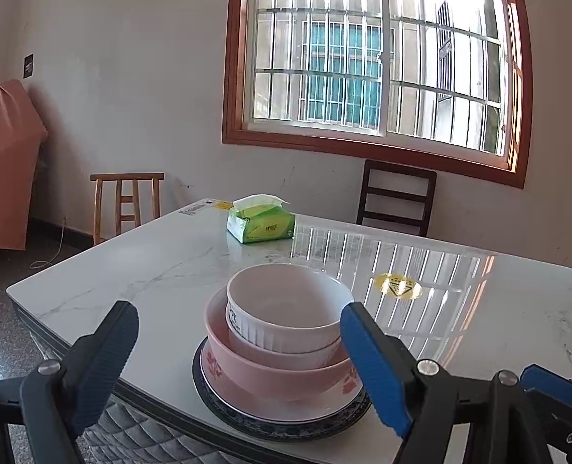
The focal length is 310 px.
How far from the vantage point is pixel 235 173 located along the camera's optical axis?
1.485 meters

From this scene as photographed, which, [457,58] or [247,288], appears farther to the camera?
[457,58]

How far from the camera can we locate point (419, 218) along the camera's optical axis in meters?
1.337

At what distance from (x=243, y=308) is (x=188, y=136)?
1.404 m

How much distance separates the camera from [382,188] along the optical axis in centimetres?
133.6

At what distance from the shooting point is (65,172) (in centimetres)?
174.2

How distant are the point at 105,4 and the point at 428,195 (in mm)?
2158

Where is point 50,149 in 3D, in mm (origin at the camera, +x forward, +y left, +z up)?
(1722, 1709, 605)

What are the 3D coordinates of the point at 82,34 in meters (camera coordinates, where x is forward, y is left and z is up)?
(1.391, 1.299, 1.321)

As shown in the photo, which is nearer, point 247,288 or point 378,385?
point 378,385

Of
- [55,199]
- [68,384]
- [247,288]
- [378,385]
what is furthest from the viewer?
[55,199]

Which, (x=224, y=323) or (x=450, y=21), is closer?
(x=224, y=323)

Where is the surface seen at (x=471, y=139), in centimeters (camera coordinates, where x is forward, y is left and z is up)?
(135.7, -99.8, 46.1)

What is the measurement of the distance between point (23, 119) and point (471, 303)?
250.7cm

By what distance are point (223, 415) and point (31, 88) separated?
269.6cm

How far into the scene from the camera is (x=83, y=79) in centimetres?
149.6

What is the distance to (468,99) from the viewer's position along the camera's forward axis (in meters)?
1.300

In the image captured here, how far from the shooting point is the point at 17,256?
1602mm

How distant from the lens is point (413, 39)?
4.123 ft

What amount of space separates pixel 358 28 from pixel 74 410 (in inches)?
67.06

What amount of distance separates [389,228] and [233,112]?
3.001ft

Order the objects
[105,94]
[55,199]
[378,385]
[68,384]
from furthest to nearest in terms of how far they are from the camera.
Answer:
[55,199], [105,94], [378,385], [68,384]

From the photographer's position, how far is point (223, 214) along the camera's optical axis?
83.9 cm
